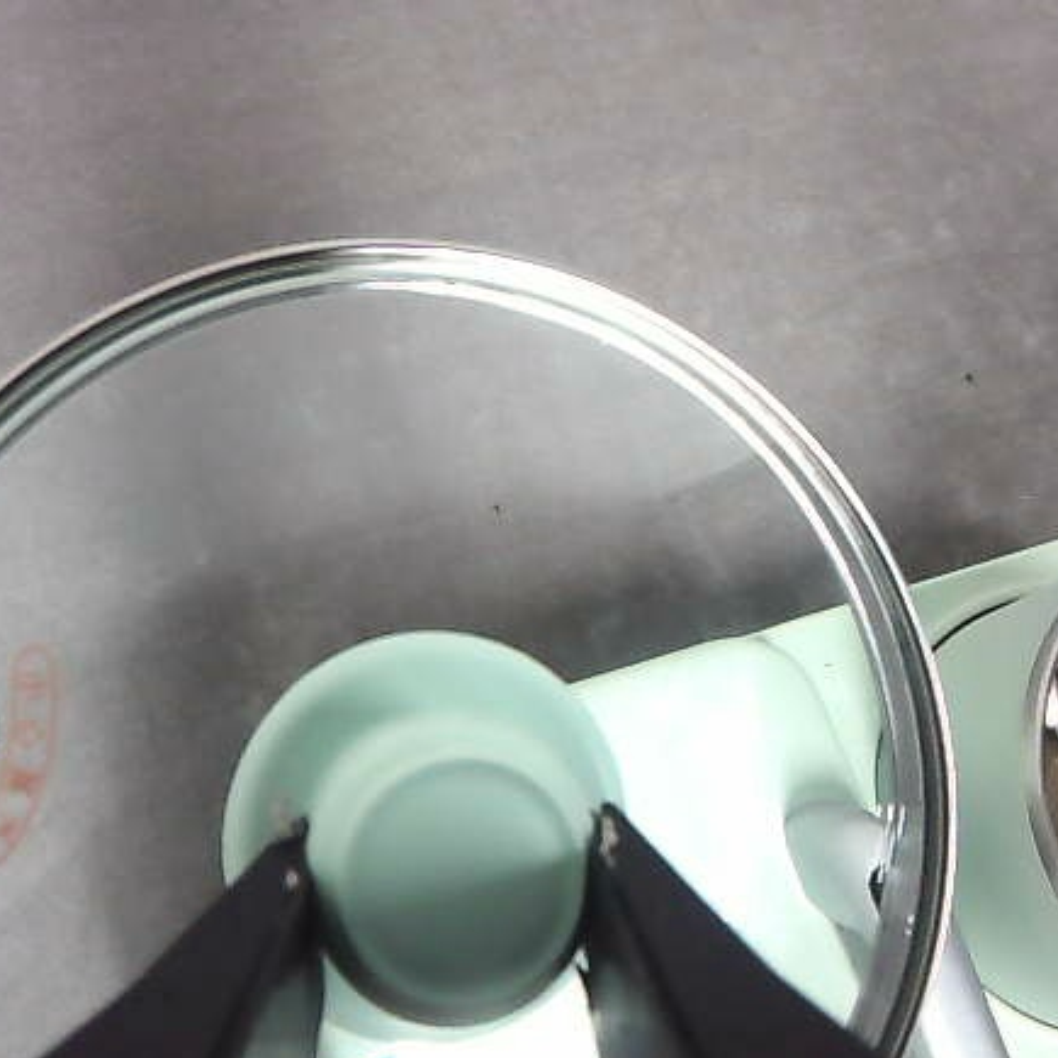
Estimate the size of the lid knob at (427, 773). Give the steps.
Real size ≈ 3.7 cm
Opposite edges: (366, 997), (465, 636)
Size in pixels = sqrt((465 - 366)^2 + (997 - 636)^2) = 374 px
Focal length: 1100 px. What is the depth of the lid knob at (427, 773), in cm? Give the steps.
Depth = focal length * real size / size in pixels = 1100 * 3.7 / 374 = 10.9 cm
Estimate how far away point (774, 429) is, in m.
0.180
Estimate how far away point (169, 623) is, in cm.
42.9
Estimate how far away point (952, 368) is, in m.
0.495
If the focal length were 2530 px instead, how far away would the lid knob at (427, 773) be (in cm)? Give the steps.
Depth = focal length * real size / size in pixels = 2530 * 3.7 / 374 = 25.0 cm
